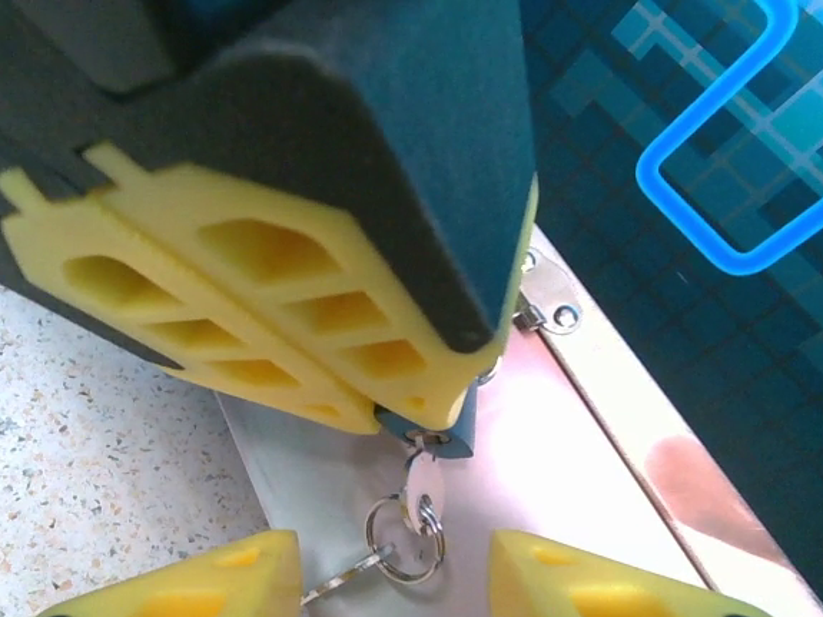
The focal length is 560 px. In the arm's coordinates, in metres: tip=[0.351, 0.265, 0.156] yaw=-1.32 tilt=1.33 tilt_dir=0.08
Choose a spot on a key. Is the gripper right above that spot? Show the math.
Key: at (385, 551)
Spot straight below the gripper: (314, 612)
Offset right in the image ≈ 0.007 m
Offset up in the image ≈ 0.008 m
Image right, in the arm's axes = (cos(yaw), sin(yaw)) = (cos(-1.32), sin(-1.32)) = (0.248, -0.969)
Image up, in the arm's axes = (-sin(yaw), cos(yaw)) = (0.969, 0.248)
Move = offset right × image right + offset up × image up = 0.007 × (0.248, -0.969) + 0.008 × (0.969, 0.248) = (0.009, -0.005) m
Goal = tip + move = (0.351, 0.265) + (0.009, -0.005) = (0.360, 0.260) m
Distance to move = √(0.009² + (-0.005)²) = 0.010 m
Lined up (within 0.02 m)? 0.010 < 0.02, so yes
